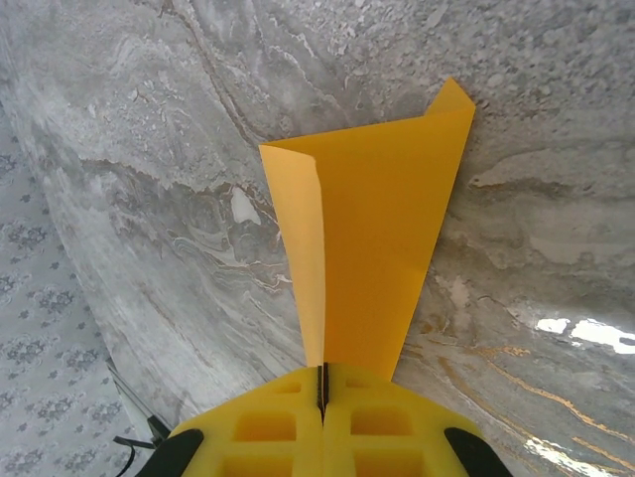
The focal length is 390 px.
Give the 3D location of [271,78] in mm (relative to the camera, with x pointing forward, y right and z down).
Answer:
(135, -17, -56)

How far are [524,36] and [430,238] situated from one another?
51mm

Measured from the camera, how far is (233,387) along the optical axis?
274mm

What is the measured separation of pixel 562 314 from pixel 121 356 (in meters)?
0.596

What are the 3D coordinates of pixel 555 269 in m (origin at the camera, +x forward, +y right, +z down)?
(0.090, 0.056, 0.007)

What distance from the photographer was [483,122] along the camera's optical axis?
3.54 inches

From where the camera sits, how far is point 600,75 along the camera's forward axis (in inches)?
2.84

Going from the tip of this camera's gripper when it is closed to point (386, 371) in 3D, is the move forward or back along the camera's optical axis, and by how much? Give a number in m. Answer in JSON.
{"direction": "forward", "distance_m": 0.044}

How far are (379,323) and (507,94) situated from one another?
7.2 centimetres

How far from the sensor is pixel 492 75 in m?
0.085

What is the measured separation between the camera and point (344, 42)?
0.109 meters

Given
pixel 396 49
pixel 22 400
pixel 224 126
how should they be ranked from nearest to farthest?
pixel 396 49
pixel 224 126
pixel 22 400

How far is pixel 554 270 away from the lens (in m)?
0.091

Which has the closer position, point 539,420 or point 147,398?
point 539,420

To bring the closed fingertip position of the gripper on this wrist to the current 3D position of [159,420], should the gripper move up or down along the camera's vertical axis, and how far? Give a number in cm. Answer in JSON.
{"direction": "down", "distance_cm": 22.0}

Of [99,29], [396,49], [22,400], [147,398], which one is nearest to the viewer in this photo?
[396,49]

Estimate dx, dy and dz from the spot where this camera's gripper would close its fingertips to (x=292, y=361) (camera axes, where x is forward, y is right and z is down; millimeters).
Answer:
(105, -15, 27)

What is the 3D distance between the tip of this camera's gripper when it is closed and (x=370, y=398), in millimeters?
23

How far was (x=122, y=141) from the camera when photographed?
0.255 metres

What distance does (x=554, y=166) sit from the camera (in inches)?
3.26

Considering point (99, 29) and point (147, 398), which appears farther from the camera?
point (147, 398)

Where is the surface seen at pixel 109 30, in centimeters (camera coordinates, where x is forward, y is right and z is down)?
(21.1, -11.5, -11.4)

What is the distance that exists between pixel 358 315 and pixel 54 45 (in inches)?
12.41

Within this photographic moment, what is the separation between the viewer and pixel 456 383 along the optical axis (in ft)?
0.409

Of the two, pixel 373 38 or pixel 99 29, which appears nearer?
pixel 373 38

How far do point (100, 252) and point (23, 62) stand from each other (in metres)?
0.196

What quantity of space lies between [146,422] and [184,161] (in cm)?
57.9
